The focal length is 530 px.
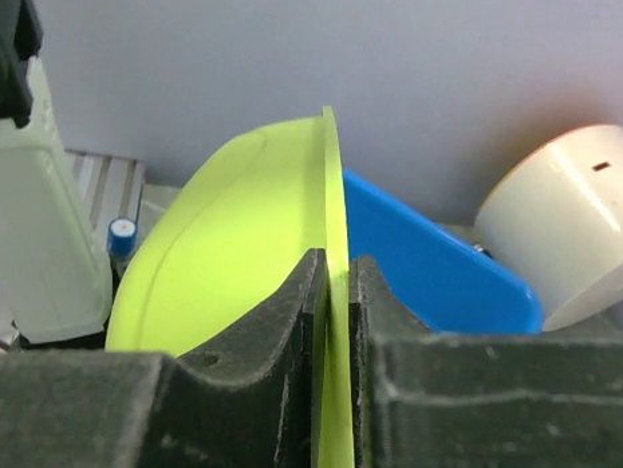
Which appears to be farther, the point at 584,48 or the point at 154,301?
the point at 584,48

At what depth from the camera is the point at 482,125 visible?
0.691 meters

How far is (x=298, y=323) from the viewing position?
3.74 inches

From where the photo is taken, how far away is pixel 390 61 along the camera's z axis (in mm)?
599

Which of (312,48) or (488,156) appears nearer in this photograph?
(312,48)

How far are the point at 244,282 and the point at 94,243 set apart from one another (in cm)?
23.9

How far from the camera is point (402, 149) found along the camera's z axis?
0.716 meters

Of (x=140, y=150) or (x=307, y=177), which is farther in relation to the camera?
(x=140, y=150)

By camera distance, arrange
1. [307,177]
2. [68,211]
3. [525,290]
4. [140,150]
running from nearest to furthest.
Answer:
[307,177] < [68,211] < [525,290] < [140,150]

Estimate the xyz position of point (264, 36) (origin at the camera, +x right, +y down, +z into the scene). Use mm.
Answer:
(-50, -213, 563)

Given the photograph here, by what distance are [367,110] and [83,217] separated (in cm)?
40.9

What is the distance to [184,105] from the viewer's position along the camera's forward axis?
2.058 ft

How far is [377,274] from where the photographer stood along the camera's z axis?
124 mm

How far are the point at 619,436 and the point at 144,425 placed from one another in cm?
2.9

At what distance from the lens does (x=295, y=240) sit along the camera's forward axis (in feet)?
0.533

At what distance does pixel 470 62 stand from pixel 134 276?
540 millimetres

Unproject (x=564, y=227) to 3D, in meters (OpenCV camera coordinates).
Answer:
(0.295, -0.007, 0.588)

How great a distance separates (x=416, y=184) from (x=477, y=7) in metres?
0.286

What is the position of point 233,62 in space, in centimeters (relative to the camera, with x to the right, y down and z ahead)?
(-8.6, -19.1, 58.5)

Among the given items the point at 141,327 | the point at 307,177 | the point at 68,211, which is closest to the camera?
the point at 141,327

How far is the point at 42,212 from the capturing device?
0.294 metres

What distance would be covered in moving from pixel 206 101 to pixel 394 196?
1.035 ft

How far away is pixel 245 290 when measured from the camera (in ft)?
0.513
